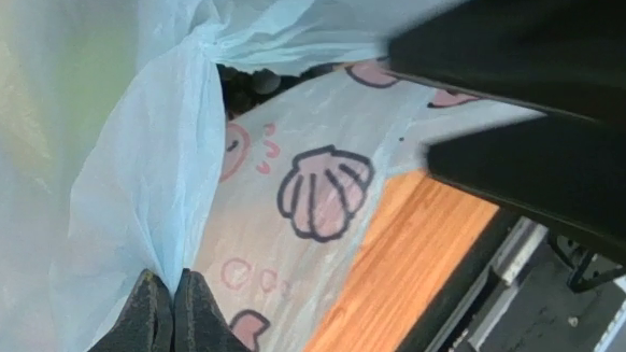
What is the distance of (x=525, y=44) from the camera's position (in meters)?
0.211

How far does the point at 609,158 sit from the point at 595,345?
41.3 centimetres

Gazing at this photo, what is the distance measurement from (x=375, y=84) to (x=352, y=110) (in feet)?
0.053

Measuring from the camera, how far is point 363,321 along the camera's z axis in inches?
19.92

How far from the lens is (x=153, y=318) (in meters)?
0.110

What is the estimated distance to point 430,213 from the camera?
531 mm

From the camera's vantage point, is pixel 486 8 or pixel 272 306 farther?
pixel 272 306

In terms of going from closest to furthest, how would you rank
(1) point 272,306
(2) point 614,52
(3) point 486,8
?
(2) point 614,52 < (3) point 486,8 < (1) point 272,306

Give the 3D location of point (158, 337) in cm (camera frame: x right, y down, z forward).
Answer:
(-2.3, 2.4, 10.3)

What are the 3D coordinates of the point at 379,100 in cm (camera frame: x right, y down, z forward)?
(2.8, -3.4, 32.6)

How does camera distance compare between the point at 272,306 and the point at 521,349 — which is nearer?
the point at 272,306

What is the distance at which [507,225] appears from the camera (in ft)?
1.877

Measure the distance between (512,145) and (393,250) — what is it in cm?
25.4

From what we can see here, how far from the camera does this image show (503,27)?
8.56 inches

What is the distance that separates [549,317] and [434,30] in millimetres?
421

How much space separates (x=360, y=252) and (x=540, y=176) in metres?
0.251

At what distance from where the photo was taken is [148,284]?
0.428ft

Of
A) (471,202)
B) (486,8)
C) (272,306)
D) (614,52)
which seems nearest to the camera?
(614,52)

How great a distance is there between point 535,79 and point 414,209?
329mm

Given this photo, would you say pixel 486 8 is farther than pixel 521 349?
No

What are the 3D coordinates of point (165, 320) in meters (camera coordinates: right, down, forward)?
(-0.024, 0.024, 0.112)

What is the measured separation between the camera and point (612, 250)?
0.243m

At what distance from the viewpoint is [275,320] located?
30.8 cm
